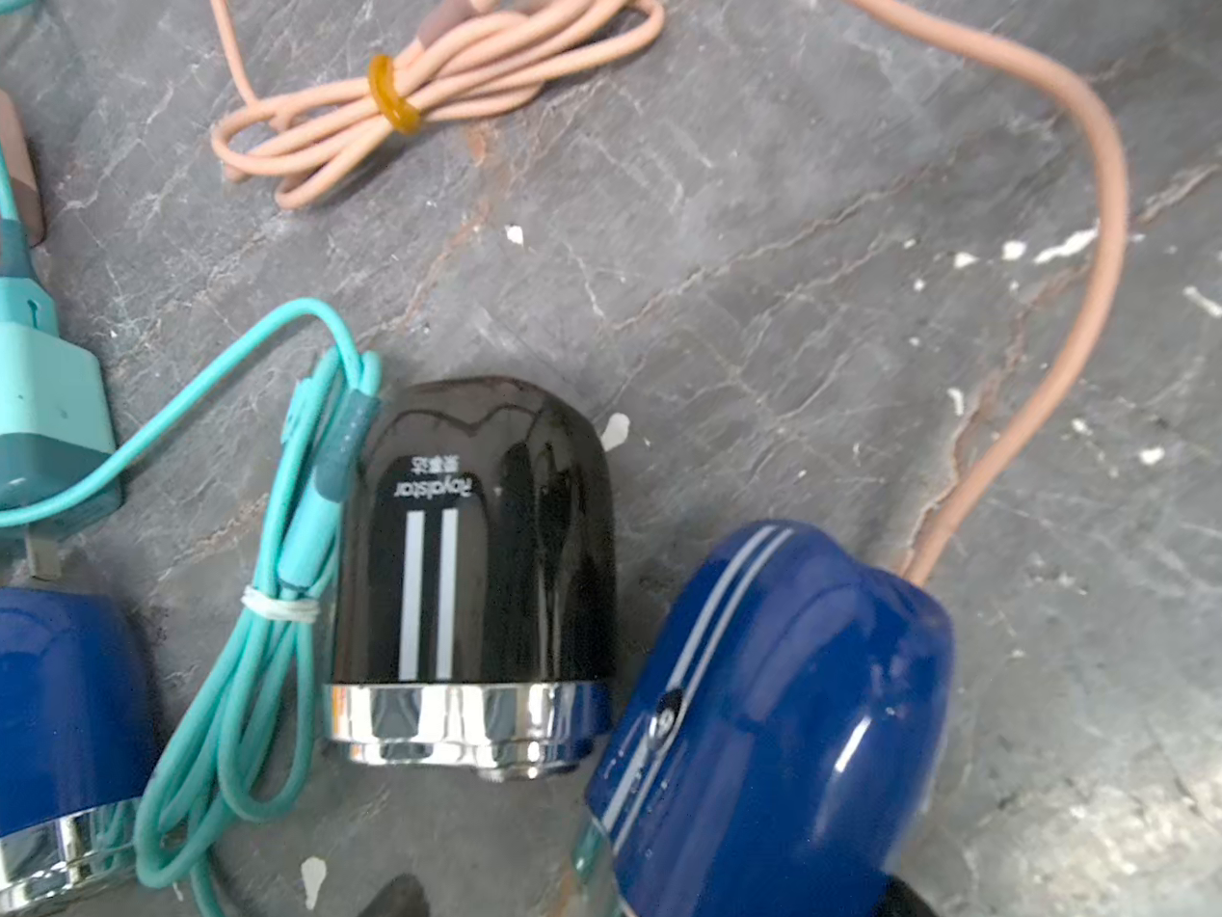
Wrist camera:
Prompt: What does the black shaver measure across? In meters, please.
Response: 0.052 metres.

